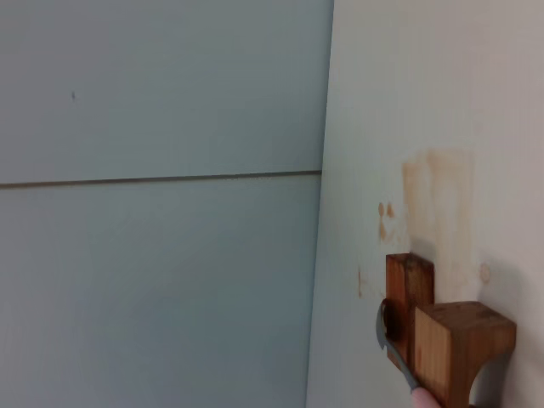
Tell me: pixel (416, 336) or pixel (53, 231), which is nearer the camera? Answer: pixel (416, 336)
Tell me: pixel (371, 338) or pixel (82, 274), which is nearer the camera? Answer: pixel (371, 338)
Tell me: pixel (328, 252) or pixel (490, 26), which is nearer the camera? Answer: pixel (490, 26)
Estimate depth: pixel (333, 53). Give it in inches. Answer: about 19.5 inches
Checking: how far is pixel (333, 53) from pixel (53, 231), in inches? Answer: about 12.8 inches
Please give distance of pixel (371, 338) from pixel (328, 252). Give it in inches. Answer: about 5.3 inches
